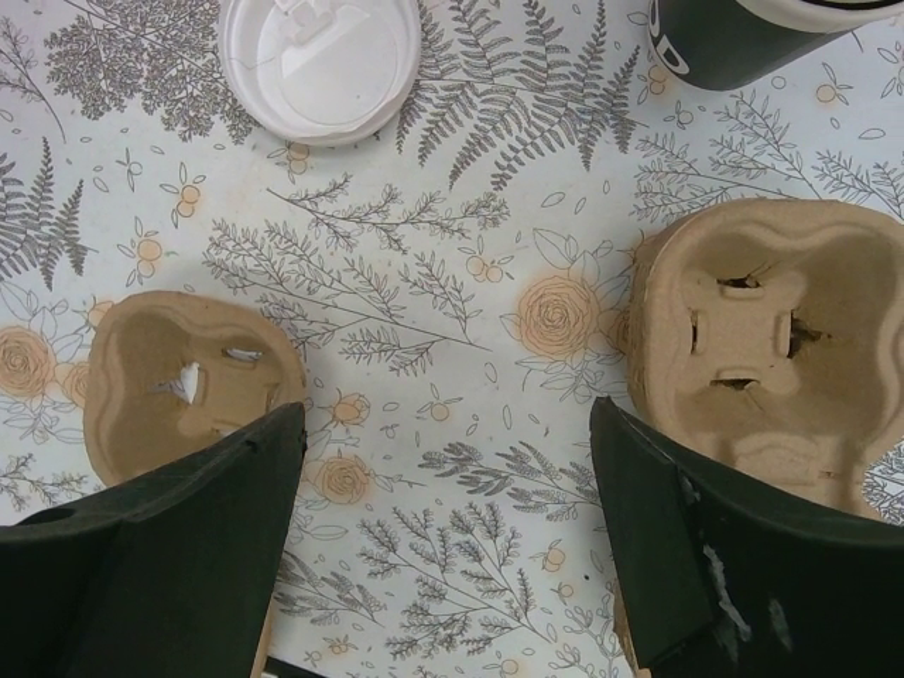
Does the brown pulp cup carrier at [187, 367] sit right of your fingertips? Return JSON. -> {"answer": false}
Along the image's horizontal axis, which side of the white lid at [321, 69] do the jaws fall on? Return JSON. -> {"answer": "right"}
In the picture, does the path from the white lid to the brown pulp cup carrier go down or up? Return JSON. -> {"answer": "down"}
